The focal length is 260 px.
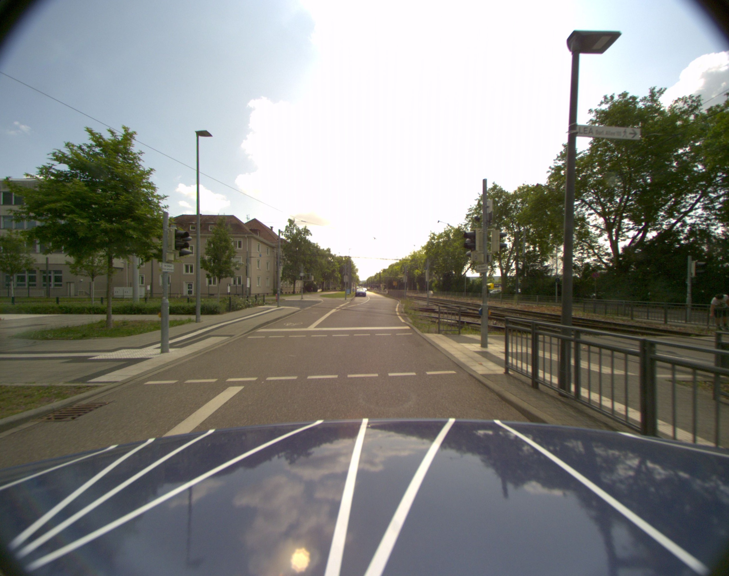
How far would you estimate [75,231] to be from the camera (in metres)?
9.18

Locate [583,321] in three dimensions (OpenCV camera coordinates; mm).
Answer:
(8951, 1252, 10520)

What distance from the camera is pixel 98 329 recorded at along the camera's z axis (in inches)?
409

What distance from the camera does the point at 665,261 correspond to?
842 inches

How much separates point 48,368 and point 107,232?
5.98 meters

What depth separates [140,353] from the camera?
6.85 metres

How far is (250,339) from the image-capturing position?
868cm

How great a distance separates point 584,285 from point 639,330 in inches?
1057

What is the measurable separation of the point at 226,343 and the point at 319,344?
301 cm

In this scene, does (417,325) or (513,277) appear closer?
(417,325)

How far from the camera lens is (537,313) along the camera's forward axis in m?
13.5

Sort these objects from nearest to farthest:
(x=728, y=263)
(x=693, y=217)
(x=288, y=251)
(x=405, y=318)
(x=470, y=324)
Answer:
(x=470, y=324) < (x=405, y=318) < (x=728, y=263) < (x=693, y=217) < (x=288, y=251)

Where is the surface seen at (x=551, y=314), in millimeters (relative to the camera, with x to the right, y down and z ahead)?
(9512, 1195, 13147)

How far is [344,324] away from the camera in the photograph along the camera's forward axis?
38.3 ft

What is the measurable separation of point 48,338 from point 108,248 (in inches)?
137

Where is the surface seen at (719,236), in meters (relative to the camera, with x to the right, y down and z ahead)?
(24.10, -3.66, 17.43)

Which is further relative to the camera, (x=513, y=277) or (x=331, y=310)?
(x=513, y=277)

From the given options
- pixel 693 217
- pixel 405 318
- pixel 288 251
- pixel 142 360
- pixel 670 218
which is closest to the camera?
pixel 142 360

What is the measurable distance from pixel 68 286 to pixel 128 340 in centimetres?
5099

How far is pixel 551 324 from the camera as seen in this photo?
1033 cm

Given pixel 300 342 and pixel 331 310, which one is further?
pixel 331 310

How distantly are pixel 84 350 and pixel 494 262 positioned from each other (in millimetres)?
55871

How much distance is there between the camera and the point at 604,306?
16228 mm
